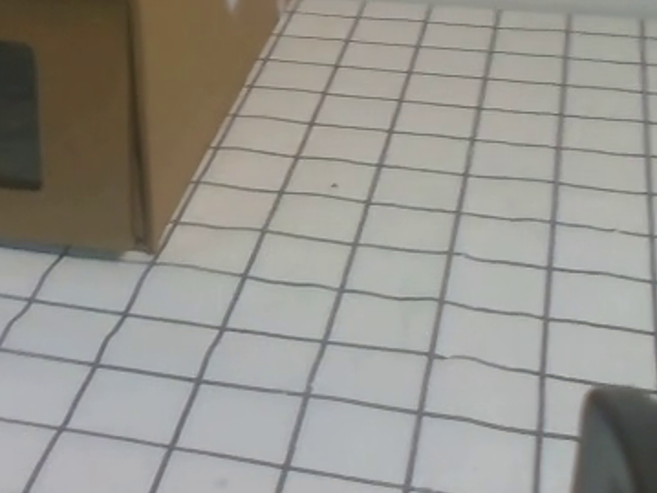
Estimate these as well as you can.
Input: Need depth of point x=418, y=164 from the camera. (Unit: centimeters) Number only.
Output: 62.9
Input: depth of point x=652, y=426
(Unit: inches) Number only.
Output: 4.2
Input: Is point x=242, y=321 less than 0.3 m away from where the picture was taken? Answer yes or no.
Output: No
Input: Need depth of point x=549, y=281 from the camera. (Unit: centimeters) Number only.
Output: 54.2
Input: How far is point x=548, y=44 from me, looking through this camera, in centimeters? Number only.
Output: 75.9
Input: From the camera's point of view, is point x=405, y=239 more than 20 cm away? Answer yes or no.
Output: Yes
